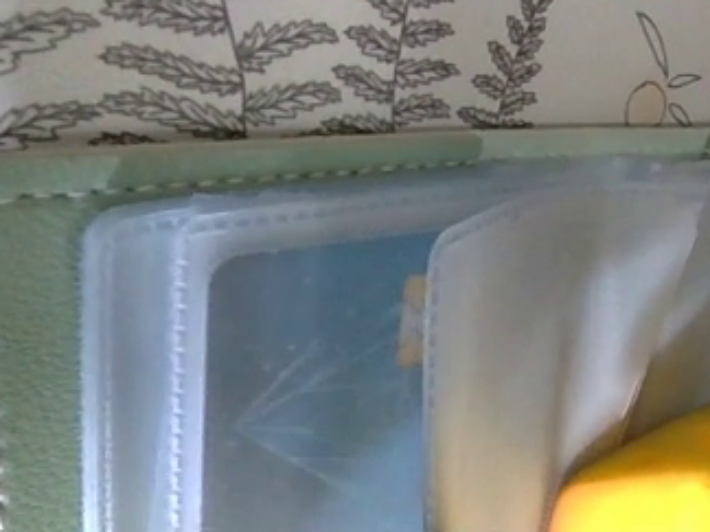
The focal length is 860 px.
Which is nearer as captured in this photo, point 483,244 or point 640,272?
point 483,244

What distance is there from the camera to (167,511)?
94 mm

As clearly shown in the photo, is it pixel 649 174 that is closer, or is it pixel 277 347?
pixel 277 347

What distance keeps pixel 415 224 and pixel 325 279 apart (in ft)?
0.04

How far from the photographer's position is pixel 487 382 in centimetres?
10.7

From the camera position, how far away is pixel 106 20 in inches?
3.03

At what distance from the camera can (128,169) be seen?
0.08m

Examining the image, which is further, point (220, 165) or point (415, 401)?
point (415, 401)

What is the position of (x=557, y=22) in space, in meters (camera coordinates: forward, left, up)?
(0.105, -0.025, 0.030)

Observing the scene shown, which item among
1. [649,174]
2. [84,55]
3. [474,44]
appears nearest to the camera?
[84,55]

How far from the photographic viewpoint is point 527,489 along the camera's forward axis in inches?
4.65

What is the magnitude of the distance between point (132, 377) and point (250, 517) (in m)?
0.02

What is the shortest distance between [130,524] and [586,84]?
0.252 ft

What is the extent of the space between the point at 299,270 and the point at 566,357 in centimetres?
4.5

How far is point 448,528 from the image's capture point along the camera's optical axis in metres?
0.10

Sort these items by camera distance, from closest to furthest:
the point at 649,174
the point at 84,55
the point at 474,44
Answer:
the point at 84,55 → the point at 474,44 → the point at 649,174

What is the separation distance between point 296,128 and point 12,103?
0.03m

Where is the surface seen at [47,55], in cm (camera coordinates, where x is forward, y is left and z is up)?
(7.5, 2.6, 1.8)

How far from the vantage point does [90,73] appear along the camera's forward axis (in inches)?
3.06

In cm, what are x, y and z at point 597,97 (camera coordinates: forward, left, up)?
(11.2, -3.3, 2.3)

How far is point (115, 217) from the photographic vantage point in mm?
81

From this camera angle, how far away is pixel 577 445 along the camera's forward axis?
0.411 ft
